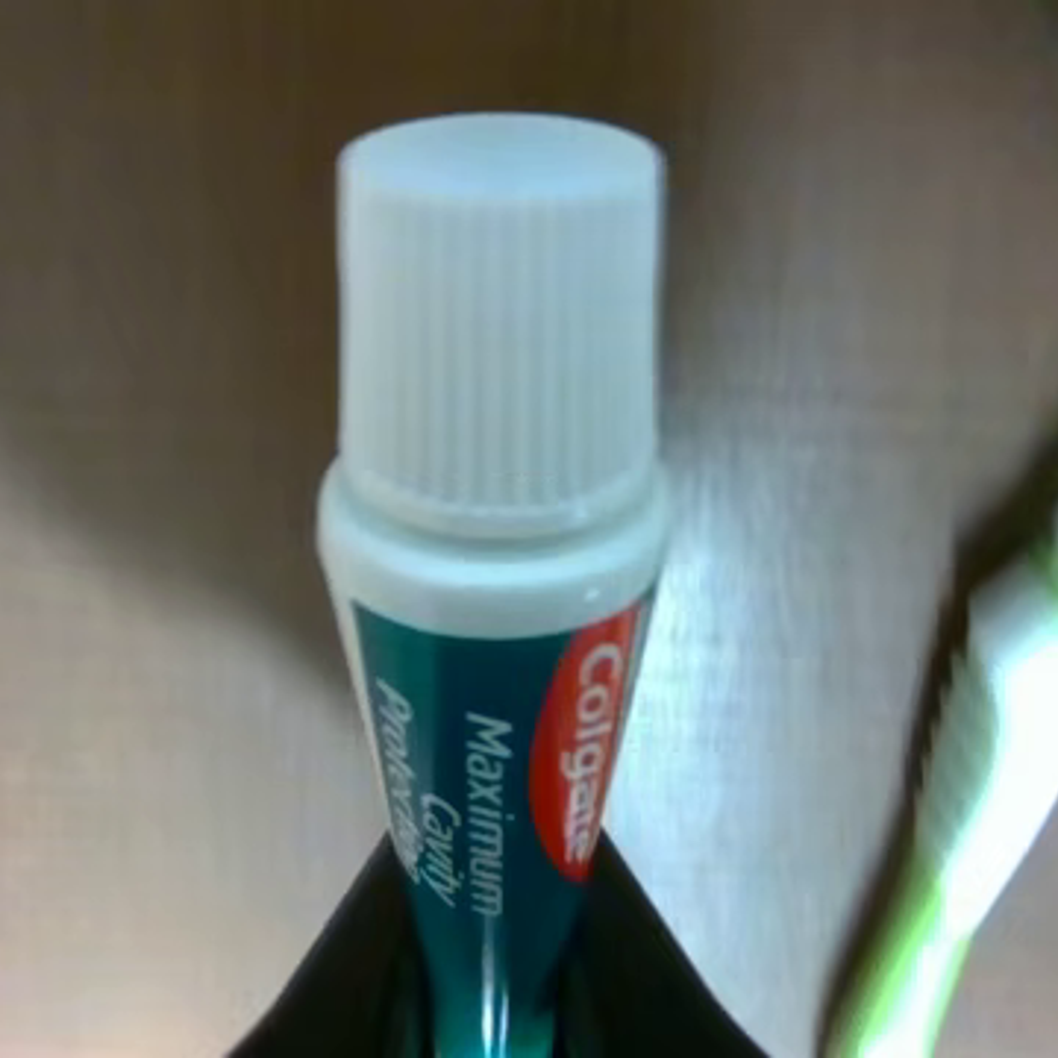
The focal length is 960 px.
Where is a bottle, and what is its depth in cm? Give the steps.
Location: (495, 489)
Edges: (330, 586), (653, 586)
Apparent size = 653 − 330 = 323 px
True size ≈ 2.0 cm
Distance from the camera = focal length × true size ÷ apparent size = 960 × 2.0 ÷ 323 = 5.9 cm
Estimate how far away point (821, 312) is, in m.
0.07
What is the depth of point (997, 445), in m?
0.08
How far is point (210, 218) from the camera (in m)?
0.07
